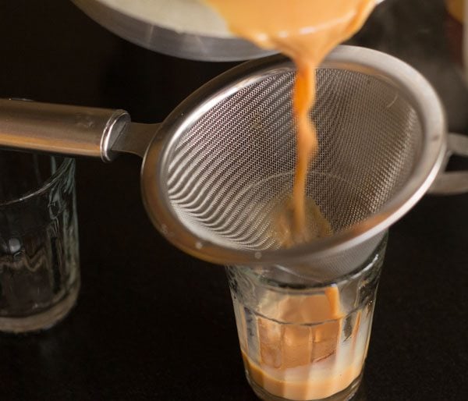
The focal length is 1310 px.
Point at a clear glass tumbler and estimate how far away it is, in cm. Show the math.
Location: (304, 329)
Edges: (242, 351), (373, 306)
Apparent size = √((373 − 242)² + (351 − 306)²) = 139 px
Real size ≈ 6.4 cm
Depth = focal length × real size ÷ apparent size = 1310 × 6.4 ÷ 139 = 60.3 cm
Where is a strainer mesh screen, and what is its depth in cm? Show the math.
Location: (264, 157)
Edges: (170, 193), (418, 120)
Apparent size = √((418 − 170)² + (193 − 120)²) = 259 px
Real size ≈ 12.6 cm
Depth = focal length × real size ÷ apparent size = 1310 × 12.6 ÷ 259 = 63.7 cm
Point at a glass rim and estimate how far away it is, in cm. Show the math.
Location: (324, 283)
Edges: (229, 267), (384, 255)
Apparent size = √((384 − 229)² + (267 − 255)²) = 155 px
Real size ≈ 6.9 cm
Depth = focal length × real size ÷ apparent size = 1310 × 6.9 ÷ 155 = 58.3 cm
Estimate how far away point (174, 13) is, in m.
0.51
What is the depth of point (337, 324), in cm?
60.2
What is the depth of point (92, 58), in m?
0.80
